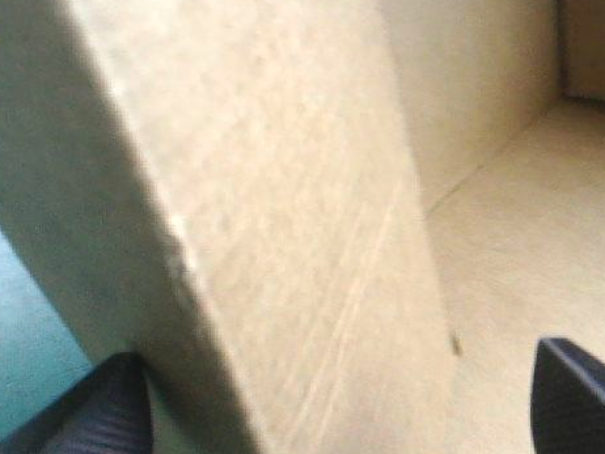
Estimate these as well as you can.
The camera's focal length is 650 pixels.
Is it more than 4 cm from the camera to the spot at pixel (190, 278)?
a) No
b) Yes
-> b)
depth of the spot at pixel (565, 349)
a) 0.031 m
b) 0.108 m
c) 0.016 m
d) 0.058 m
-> b)
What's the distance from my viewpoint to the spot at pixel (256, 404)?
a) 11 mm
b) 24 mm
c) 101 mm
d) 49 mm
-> c)
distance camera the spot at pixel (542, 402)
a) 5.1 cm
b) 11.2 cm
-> b)
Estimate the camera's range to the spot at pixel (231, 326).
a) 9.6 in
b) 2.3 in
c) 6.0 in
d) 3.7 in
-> d)
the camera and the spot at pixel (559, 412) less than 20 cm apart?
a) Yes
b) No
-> a)
